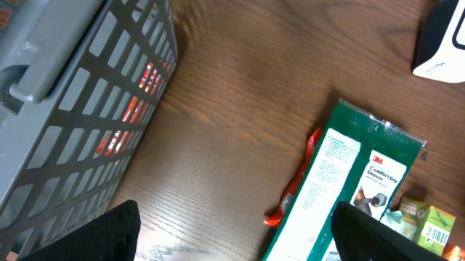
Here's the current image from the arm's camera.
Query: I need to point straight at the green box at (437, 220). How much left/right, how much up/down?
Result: Right 27.8 cm / down 18.0 cm.
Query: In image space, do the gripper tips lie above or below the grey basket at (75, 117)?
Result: Below.
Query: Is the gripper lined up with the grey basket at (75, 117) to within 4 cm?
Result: No.
